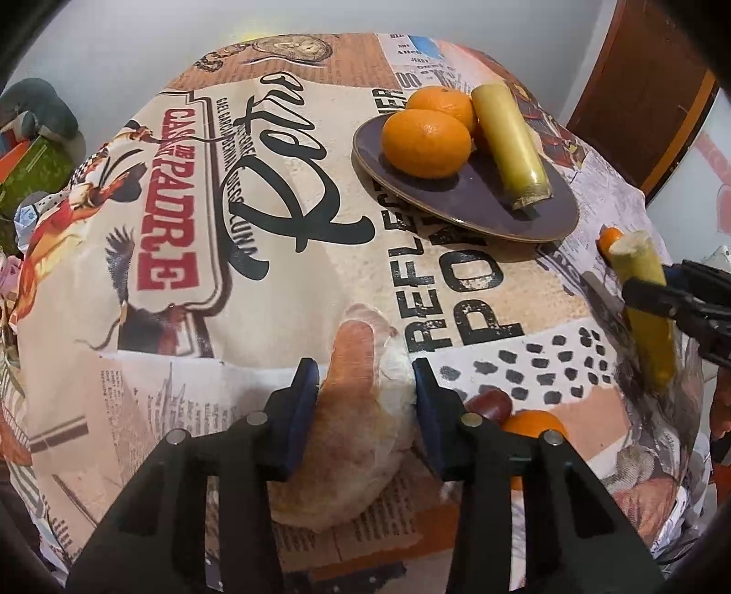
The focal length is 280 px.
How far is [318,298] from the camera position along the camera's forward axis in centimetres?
14.3

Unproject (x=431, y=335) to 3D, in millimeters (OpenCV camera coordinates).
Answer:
(33, 21, 138)

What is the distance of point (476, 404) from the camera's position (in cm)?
11.1

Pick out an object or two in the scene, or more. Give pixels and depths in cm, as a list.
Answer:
- wedge (352, 430): 9.5 cm

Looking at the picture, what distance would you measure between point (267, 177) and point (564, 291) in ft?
0.712

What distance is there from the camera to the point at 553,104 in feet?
4.505

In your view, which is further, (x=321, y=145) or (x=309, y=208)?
(x=321, y=145)

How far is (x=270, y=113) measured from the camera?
209mm

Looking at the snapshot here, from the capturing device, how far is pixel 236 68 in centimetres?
25.3

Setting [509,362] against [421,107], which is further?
[421,107]

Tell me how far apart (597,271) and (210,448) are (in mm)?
273

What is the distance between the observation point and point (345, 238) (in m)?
0.159

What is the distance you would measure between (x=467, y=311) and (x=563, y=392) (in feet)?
0.244

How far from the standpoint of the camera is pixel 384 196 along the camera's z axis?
0.593 ft

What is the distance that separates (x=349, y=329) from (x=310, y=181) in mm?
112

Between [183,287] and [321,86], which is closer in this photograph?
[183,287]

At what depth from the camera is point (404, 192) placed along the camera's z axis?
0.546ft

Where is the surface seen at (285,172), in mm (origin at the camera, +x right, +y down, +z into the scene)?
(-56, -85, 178)
